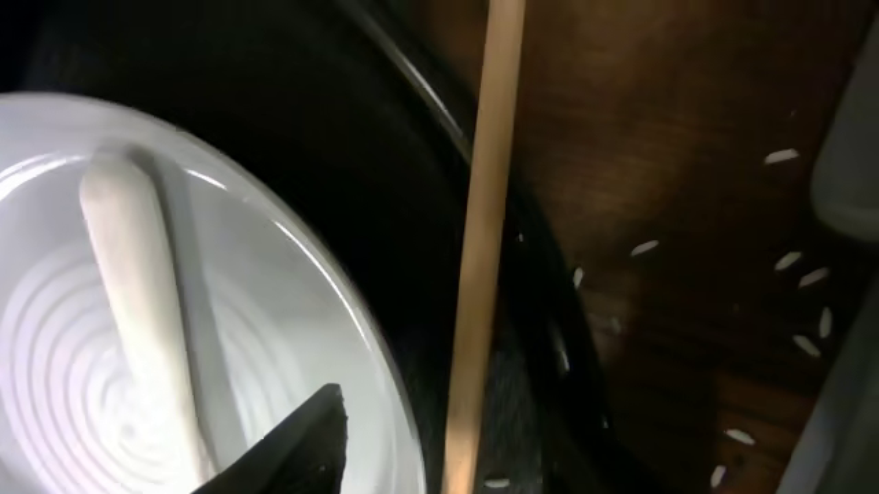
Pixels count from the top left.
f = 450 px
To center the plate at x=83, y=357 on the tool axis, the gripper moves 11.6 centimeters to the left and 2.3 centimeters down.
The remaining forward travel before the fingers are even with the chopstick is 1.7 centimeters.
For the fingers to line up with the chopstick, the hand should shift 1.0 centimeters to the right.
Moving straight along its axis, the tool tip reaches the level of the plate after 4.4 centimeters.
